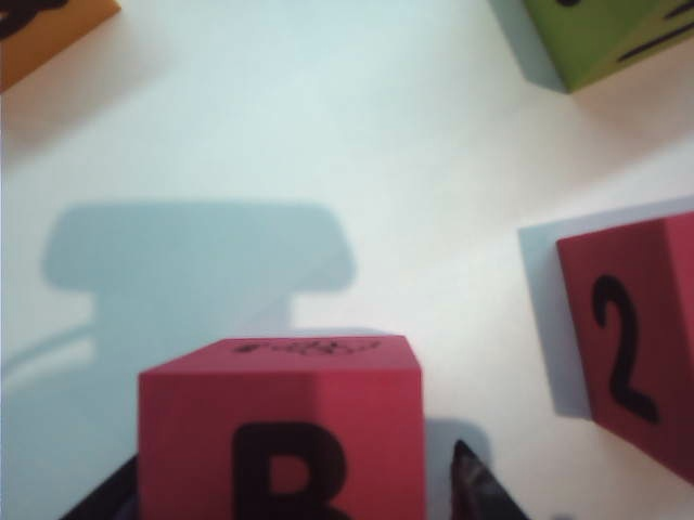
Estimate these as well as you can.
the spot at pixel (550, 388) depth (from camera) (inches):
5.3
depth of the spot at pixel (411, 379) (inches):
3.3
excess range of the spot at pixel (678, 30) relative to the spot at pixel (146, 467) (inches):
1.3
